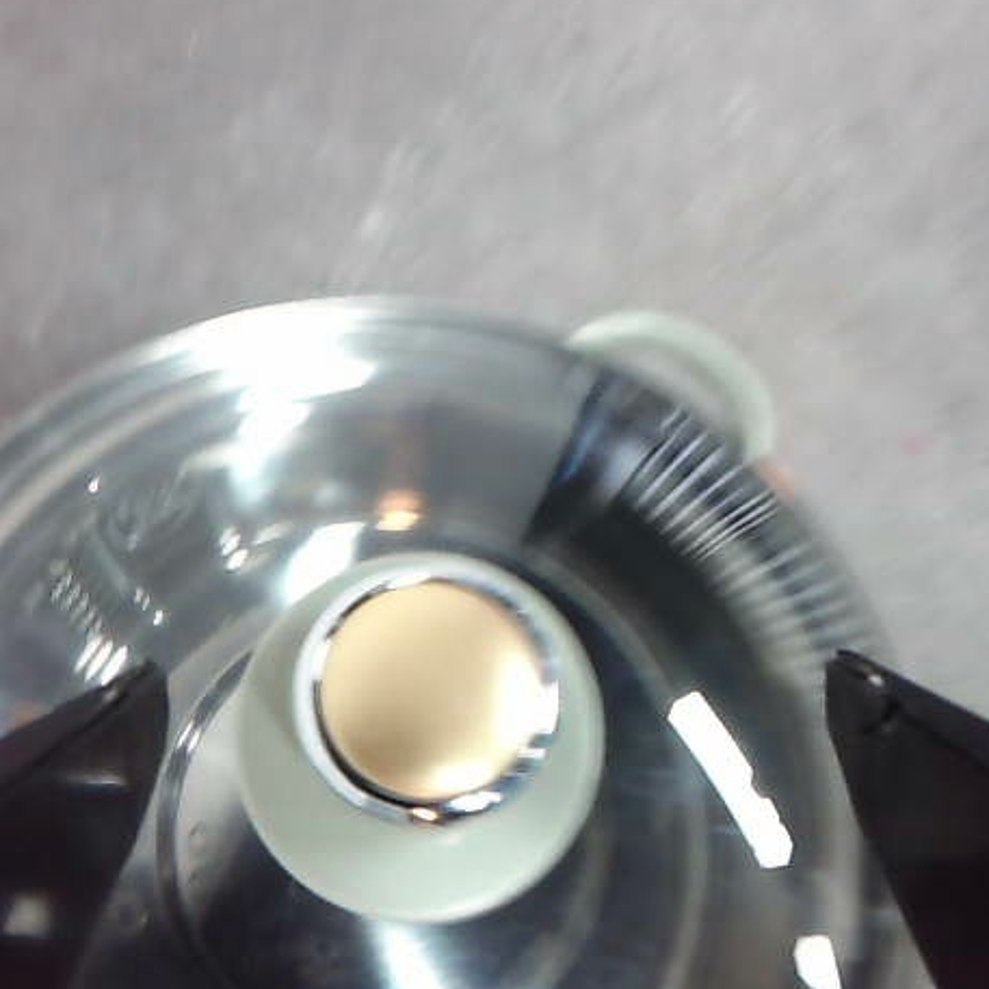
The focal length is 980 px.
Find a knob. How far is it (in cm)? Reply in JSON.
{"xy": [433, 728], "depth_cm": 16.8}
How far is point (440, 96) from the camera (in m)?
0.504
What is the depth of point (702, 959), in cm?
27.8
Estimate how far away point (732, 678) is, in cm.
28.2
